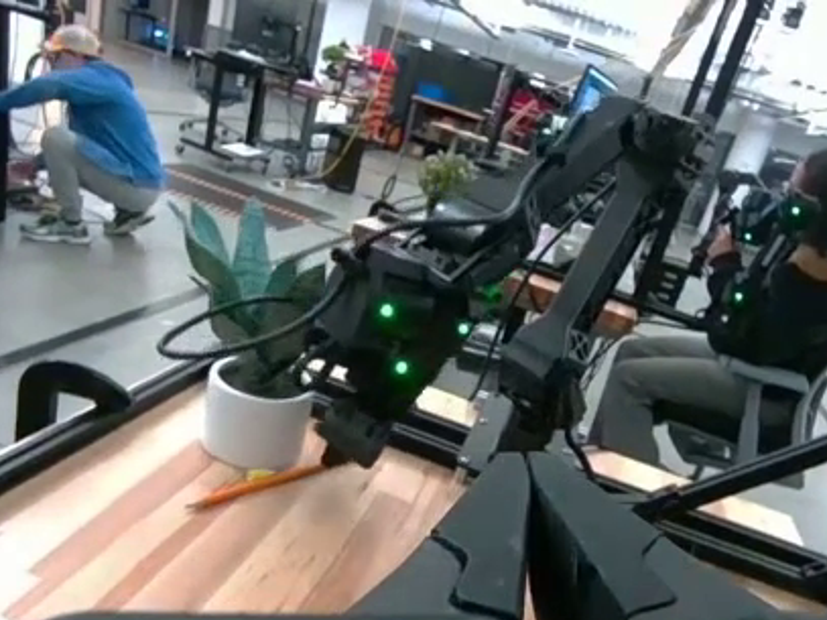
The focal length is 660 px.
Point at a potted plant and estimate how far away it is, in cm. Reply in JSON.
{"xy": [437, 169], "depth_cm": 197.1}
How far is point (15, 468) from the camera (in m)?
0.521
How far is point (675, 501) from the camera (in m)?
0.719
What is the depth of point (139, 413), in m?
0.657
